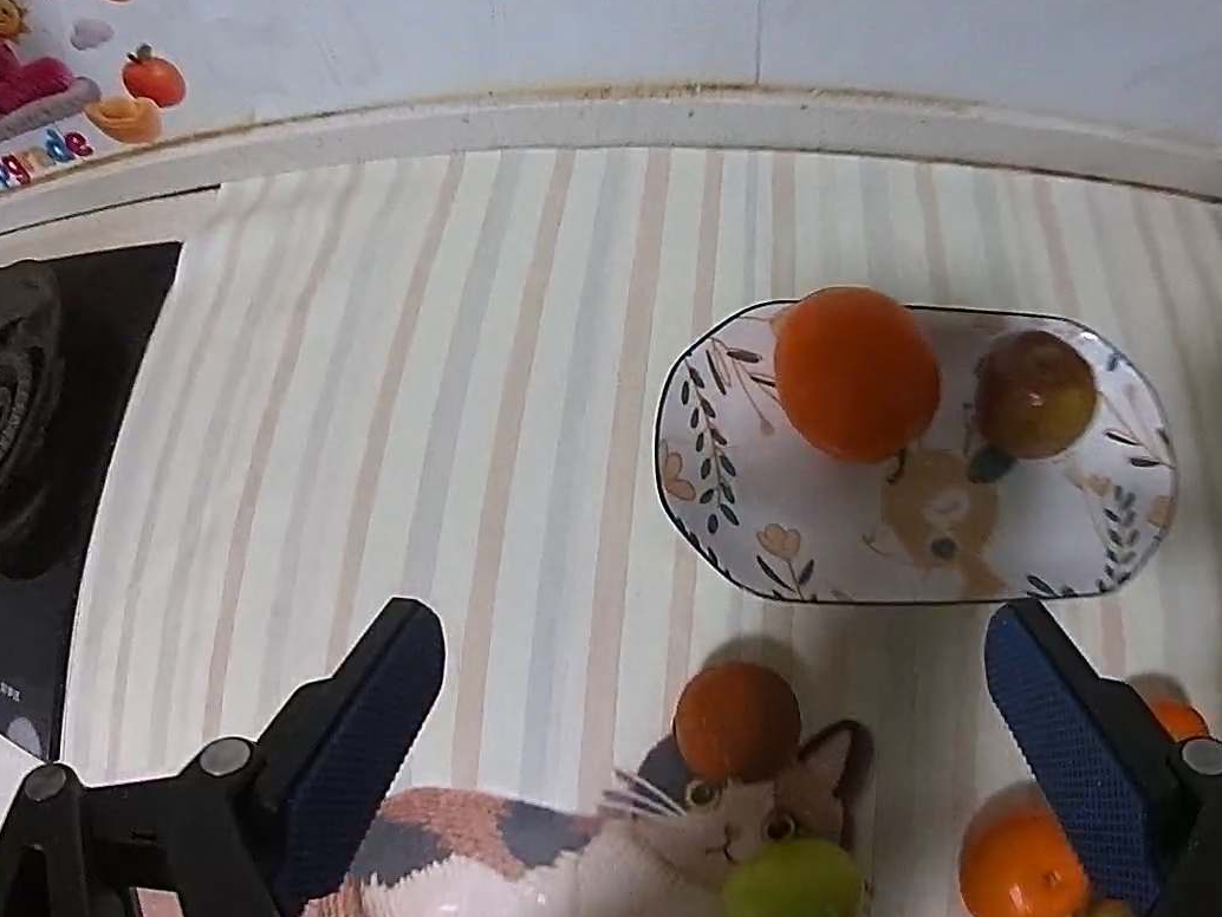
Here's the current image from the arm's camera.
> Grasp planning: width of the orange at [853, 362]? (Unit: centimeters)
7.4 centimeters
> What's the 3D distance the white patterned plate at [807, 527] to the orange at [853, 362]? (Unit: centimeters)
8.7 centimeters
